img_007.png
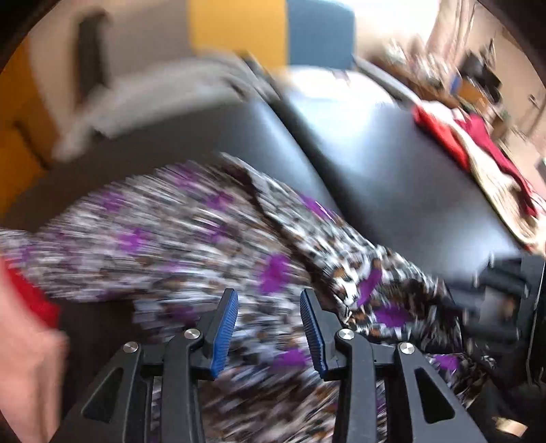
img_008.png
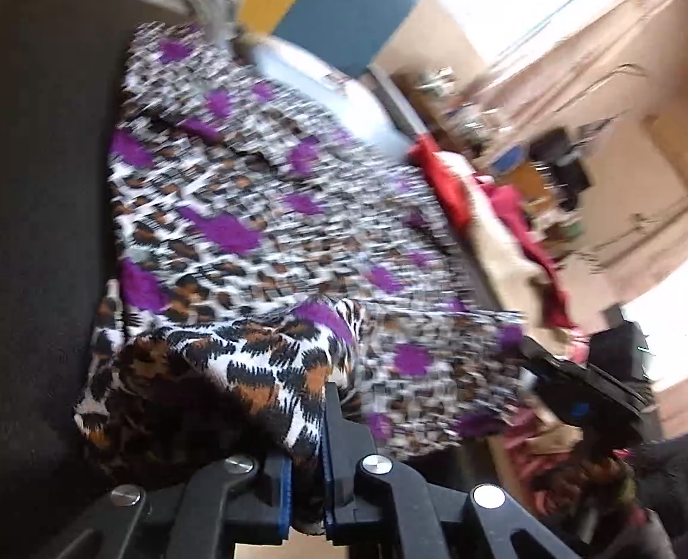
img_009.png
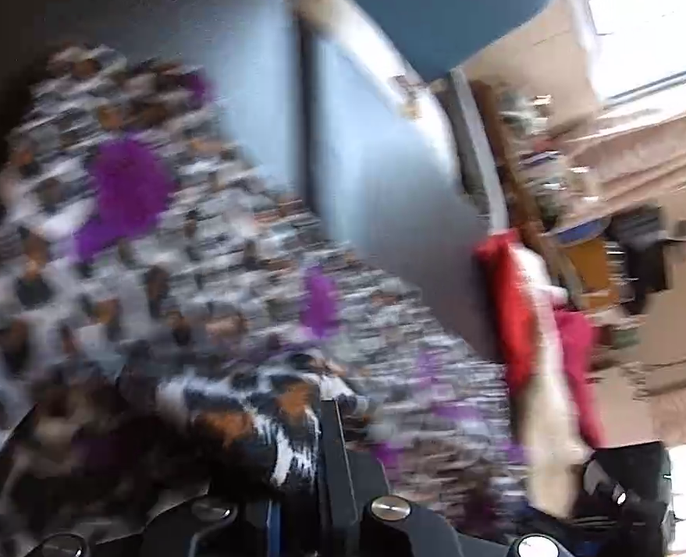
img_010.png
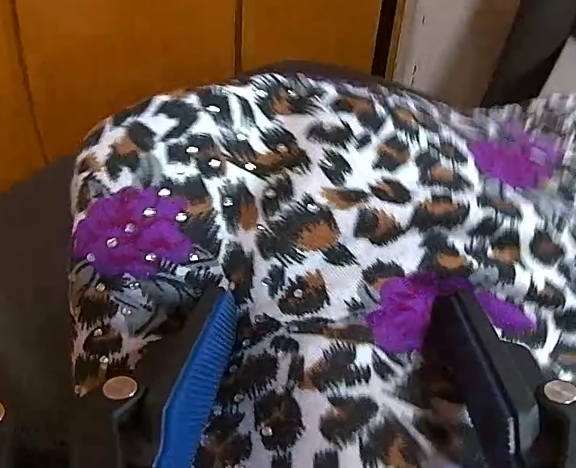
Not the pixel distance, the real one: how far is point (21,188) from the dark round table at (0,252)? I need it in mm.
85 millimetres
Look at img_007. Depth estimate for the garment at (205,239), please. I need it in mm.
188 millimetres
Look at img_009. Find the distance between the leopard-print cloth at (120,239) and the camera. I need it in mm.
153 millimetres
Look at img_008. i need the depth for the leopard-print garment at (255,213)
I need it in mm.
242 millimetres
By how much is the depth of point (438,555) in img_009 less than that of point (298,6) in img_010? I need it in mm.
614 millimetres
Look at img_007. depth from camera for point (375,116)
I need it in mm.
352 millimetres
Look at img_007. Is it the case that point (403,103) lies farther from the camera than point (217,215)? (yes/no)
yes
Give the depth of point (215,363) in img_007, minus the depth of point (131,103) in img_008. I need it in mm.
-135 millimetres
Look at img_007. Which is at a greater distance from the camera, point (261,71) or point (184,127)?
point (261,71)
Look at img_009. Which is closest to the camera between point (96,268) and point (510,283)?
point (96,268)
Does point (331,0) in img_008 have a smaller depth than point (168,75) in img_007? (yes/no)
no
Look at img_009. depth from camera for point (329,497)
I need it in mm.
87 millimetres
